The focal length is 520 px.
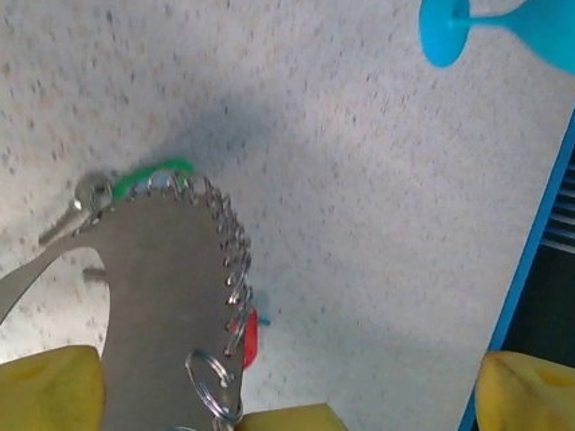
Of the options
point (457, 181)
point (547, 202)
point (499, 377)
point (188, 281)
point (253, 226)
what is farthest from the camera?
point (547, 202)

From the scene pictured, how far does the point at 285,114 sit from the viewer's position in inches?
12.81

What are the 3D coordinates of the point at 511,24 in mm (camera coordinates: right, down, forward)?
(163, -139, 373)

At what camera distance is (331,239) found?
0.387m

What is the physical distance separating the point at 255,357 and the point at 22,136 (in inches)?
8.41

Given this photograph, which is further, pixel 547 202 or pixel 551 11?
pixel 547 202

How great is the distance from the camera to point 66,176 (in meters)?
0.241

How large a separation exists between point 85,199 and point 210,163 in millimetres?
73

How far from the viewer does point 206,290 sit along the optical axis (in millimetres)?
164

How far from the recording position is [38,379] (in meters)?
0.078

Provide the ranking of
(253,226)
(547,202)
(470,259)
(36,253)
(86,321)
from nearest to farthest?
(36,253) < (86,321) < (253,226) < (470,259) < (547,202)

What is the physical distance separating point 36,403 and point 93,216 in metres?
0.186

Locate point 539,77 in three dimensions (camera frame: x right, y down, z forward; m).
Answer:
(0.277, -0.152, 0.567)

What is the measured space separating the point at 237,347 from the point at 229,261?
29 mm

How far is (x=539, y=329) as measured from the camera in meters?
0.686

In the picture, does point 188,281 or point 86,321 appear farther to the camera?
point 86,321

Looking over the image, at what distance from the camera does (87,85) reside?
0.236 metres

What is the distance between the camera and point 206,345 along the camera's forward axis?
0.151m

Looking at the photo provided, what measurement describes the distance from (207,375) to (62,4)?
6.79 inches

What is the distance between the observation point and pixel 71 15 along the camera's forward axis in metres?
0.223

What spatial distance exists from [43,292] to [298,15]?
0.688 ft

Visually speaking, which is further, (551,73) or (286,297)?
(551,73)

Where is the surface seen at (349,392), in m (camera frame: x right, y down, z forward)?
(0.053, 0.151, 0.456)
